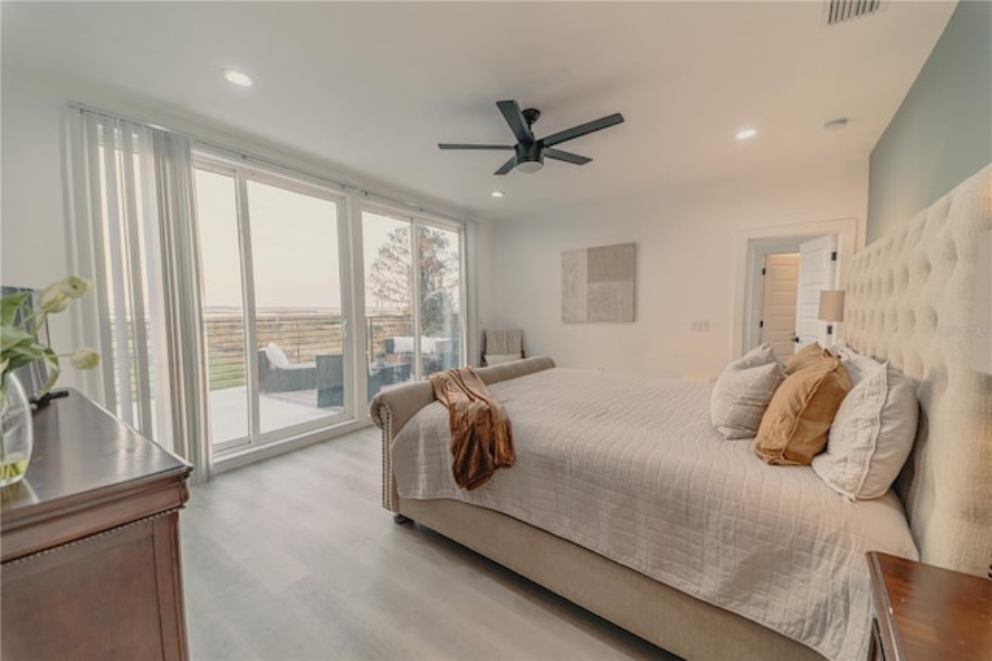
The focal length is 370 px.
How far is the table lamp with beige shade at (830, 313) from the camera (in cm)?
284.6
